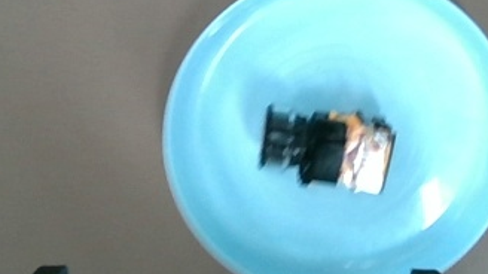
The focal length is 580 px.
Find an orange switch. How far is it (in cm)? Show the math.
Pixel: (331, 149)
Opposite edges: (263, 138), (391, 157)
Span in pixels = √((391 − 263)² + (157 − 138)²) = 129 px
Actual span ≈ 6.8 cm
Distance from the camera = focal length × actual span / span in pixels = 580 × 6.8 / 129 = 30.6 cm
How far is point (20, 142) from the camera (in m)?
0.332
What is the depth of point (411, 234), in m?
0.332
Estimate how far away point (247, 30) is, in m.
0.309
